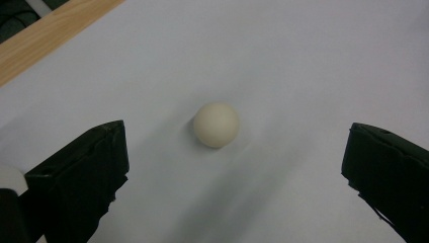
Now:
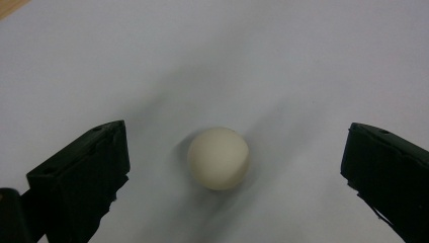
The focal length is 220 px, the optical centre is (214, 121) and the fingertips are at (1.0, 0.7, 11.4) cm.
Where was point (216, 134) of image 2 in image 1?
[213, 105]
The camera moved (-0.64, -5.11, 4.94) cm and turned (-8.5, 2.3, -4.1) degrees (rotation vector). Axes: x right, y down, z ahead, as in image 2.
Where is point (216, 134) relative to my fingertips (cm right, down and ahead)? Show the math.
Match in image 1: (213, 105)
Lens distortion: small
Without the rotation = (213, 105) rotated by (8.5, -2.3, 4.1) degrees = (206, 71)
Disparity in y = 71 - 134 = -63 px
Pixels from centre = 71 - 121 = -50 px
Depth = (focal length * move down - pixels from centre * move ahead) / disparity = (220 * (-5.11) - (-50) * 4.94) / (-63) = (-1124.2 - (-247)) / (-63) = -877.2 / (-63) = 13.9 cm
Right of the camera = (x - centre x) * depth / focal length = (216 - 214) * 13.9 / 220 = 0.1 cm
Down from the camera = (y - centre y) * depth / focal length = (134 - 121) * 13.9 / 220 = 0.8 cm
From the fingertips = (right, down, depth) - fingertips = (0.1, 0.8, 13.9) - (1.0, 0.7, 11.4) = (-0.9, 0.1, 2.5) cm
Would closing now pinch that exact spot? no
